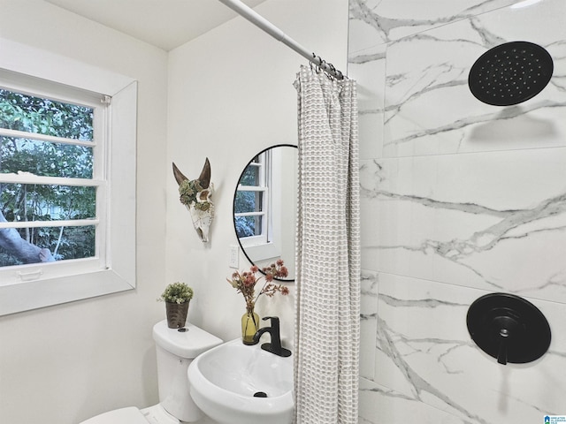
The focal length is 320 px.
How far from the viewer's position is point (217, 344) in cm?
159

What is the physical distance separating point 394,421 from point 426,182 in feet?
2.79

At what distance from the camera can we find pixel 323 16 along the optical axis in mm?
1336

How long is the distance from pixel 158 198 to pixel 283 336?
1.19 meters

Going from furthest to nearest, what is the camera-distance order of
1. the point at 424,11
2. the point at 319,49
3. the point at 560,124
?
the point at 319,49, the point at 424,11, the point at 560,124

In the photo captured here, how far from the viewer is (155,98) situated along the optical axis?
2025 mm

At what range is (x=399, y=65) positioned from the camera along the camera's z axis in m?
1.14

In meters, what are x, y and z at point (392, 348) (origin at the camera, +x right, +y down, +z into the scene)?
(0.39, 0.49, 1.16)

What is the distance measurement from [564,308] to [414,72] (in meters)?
0.83

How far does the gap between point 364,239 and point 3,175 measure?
5.51ft

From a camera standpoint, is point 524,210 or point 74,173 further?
point 74,173

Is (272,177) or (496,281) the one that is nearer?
(496,281)

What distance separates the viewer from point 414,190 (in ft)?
3.65

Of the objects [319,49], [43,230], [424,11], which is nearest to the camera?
[424,11]

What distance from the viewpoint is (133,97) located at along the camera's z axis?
74.8 inches

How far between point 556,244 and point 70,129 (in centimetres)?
216

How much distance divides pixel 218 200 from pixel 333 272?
1.00 meters

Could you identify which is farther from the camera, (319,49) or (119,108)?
(119,108)

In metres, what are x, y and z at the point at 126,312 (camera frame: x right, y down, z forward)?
(-0.93, 0.59, 1.91)

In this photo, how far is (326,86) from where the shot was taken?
3.32 feet

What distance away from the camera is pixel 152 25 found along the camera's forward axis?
1.77 metres

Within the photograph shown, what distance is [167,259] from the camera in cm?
211

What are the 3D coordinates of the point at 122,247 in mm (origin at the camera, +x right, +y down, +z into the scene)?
(-933, 208, 1877)
